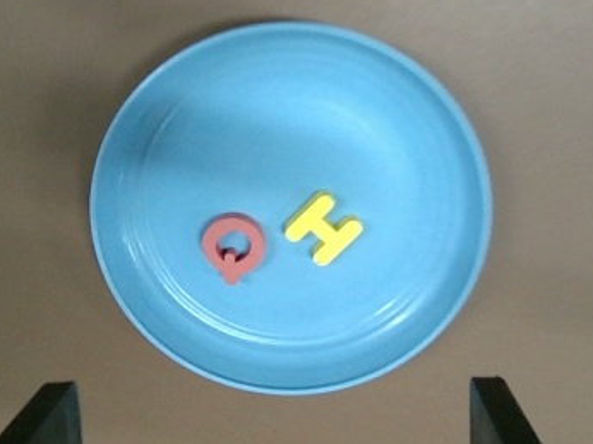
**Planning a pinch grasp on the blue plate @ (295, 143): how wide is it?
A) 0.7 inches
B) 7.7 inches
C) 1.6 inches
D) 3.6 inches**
B

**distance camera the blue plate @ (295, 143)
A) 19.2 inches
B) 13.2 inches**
B

